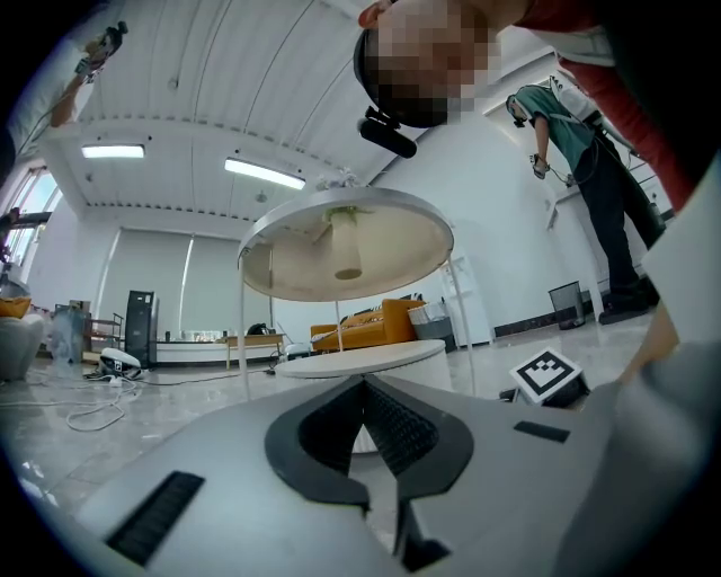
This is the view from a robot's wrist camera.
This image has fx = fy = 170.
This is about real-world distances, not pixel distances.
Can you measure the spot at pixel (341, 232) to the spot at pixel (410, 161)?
261.2cm.
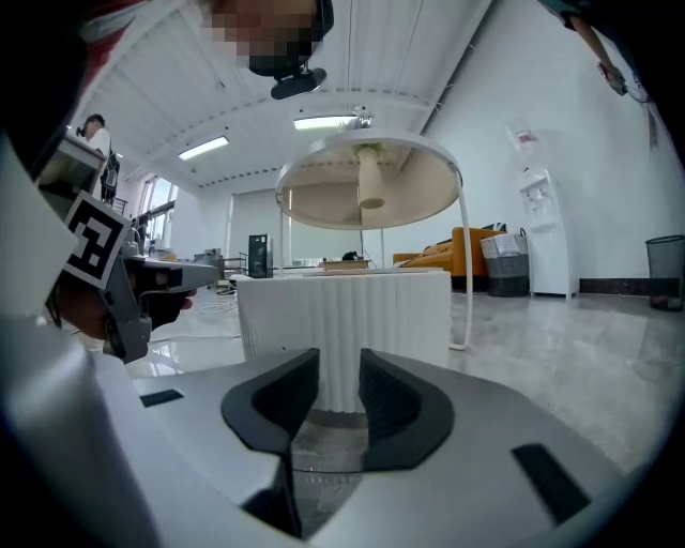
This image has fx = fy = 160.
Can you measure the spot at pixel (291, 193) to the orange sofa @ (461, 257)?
128.5cm.
